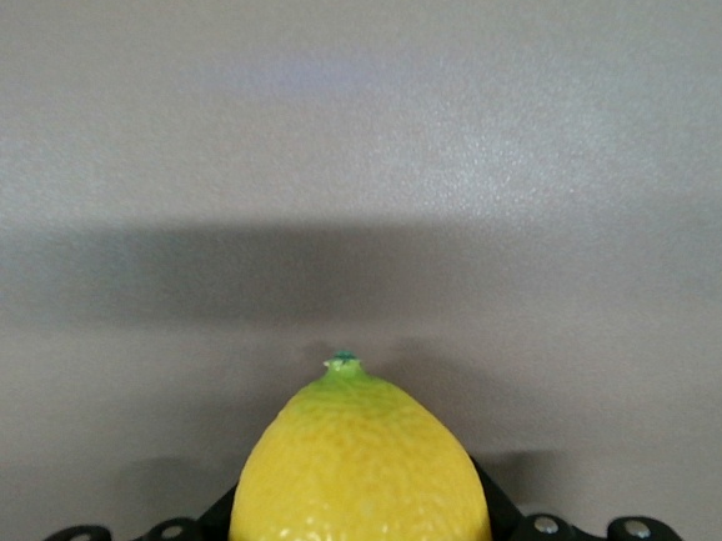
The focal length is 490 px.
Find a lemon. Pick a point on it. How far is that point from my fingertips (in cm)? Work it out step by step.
Where the fingertips would meet: pixel (371, 469), depth ≈ 16.4 cm
Lemon: pixel (359, 491), depth ≈ 9.8 cm
Ahead = object depth - fingertip depth = 9.8 - 16.4 = -6.6 cm
Right of the fingertips ≈ 0.2 cm
Down from the fingertips ≈ -1.9 cm
Distance = √(ahead² + right² + down²) = √((-6.6)² + 0.2² + (-1.9)²) = 6.9 cm
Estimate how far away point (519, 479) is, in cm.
14.7
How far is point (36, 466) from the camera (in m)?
0.145
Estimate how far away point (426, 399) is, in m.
0.143
